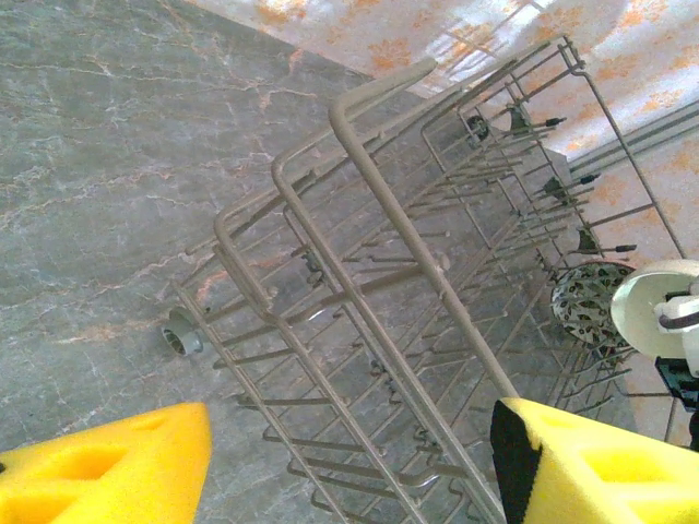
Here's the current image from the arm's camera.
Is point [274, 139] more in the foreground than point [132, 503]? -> No
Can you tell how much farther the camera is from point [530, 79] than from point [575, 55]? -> 8.5 centimeters
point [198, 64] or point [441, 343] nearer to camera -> Point [198, 64]
